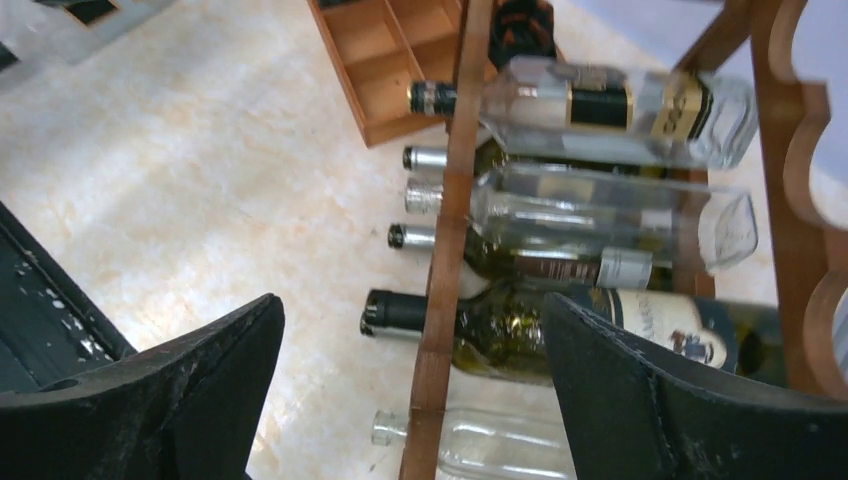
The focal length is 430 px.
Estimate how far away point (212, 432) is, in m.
0.098
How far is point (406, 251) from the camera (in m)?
0.491
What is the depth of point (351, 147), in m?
0.530
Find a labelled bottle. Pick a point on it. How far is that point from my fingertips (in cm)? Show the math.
Where the fingertips would meet: at (412, 302), depth: about 14.9 cm
Labelled bottle: at (569, 110), depth: about 33.9 cm
Ahead = object depth - fingertip depth = 33.9 - 14.9 = 19.0 cm
Right of the fingertips: about 11.8 cm
Down from the fingertips: about -12.5 cm
Straight-line distance = sqrt(ahead^2 + right^2 + down^2) = sqrt(19.0^2 + 11.8^2 + (-12.5)^2) = 25.6 cm
